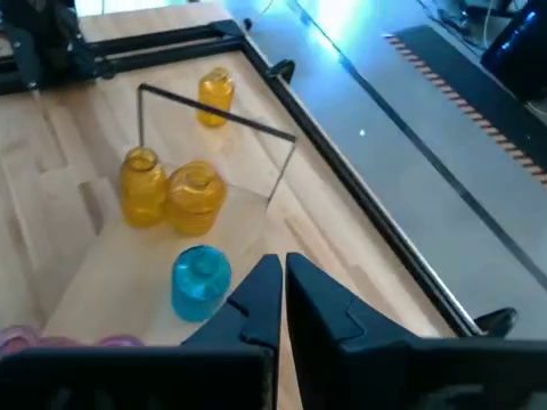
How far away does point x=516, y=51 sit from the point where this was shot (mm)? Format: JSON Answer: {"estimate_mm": 2553}
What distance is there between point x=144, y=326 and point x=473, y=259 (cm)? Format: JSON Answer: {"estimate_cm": 172.9}
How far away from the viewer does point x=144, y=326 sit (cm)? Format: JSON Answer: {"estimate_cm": 42.0}
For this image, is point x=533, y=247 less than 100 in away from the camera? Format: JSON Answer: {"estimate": true}
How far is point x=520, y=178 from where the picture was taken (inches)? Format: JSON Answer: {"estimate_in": 85.0}
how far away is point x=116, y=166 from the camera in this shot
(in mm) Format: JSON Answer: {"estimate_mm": 573}
